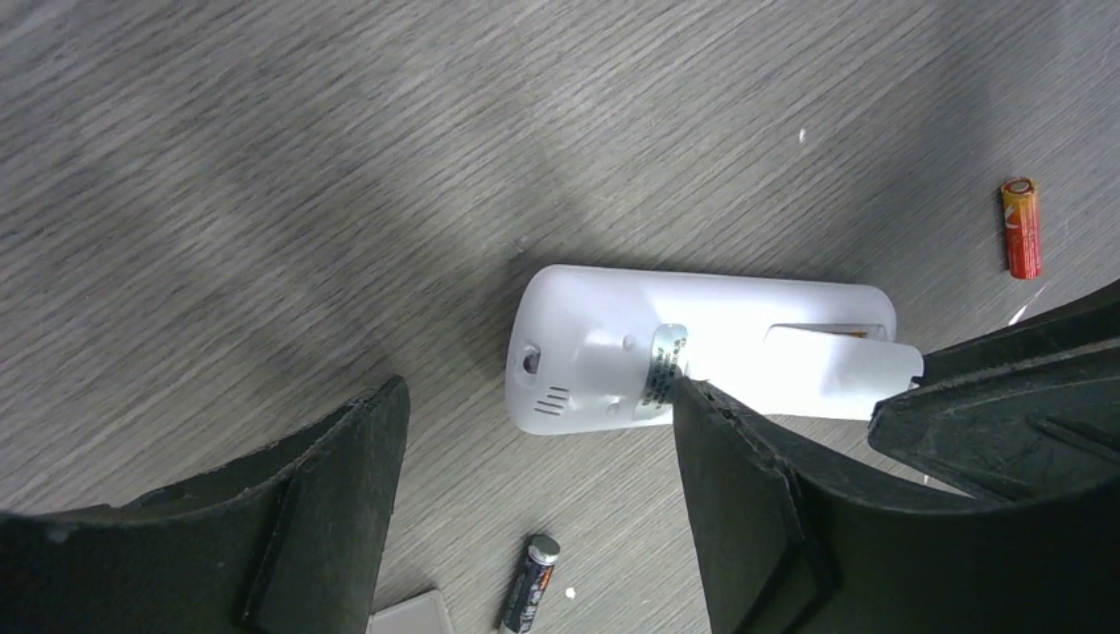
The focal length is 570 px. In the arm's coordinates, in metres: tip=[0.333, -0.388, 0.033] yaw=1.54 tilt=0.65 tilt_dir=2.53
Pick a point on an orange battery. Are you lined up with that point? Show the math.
Orange battery: at (1020, 190)
Going straight down, the gripper lands at: (547, 388)
Error right in the image ≈ 0.195 m
Error up in the image ≈ 0.041 m
Image right, in the arm's axes = (cos(yaw), sin(yaw)) = (cos(1.54), sin(1.54)) = (0.031, 1.000)
Image up, in the arm's axes = (-sin(yaw), cos(yaw)) = (-1.000, 0.031)
Move = error right × image right + error up × image up = 0.195 × (0.031, 1.000) + 0.041 × (-1.000, 0.031) = (-0.035, 0.196) m
Goal = tip + move = (0.333, -0.388) + (-0.035, 0.196) = (0.298, -0.192) m
Distance to move = √((-0.035)² + 0.196²) = 0.199 m
Lined up (within 0.02 m)? 0.199 ≥ 0.02, so no
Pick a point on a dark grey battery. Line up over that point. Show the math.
Dark grey battery: at (542, 554)
Going straight down, the gripper lands at: (547, 388)
Error right in the image ≈ 0.003 m
Error up in the image ≈ -0.066 m
Image right, in the arm's axes = (cos(yaw), sin(yaw)) = (cos(1.54), sin(1.54)) = (0.031, 1.000)
Image up, in the arm's axes = (-sin(yaw), cos(yaw)) = (-1.000, 0.031)
Move = error right × image right + error up × image up = 0.003 × (0.031, 1.000) + (-0.066) × (-1.000, 0.031) = (0.066, 0.001) m
Goal = tip + move = (0.333, -0.388) + (0.066, 0.001) = (0.399, -0.387) m
Distance to move = √(0.066² + 0.001²) = 0.066 m
Lined up before moving (within 0.02 m)? 0.066 ≥ 0.02, so no
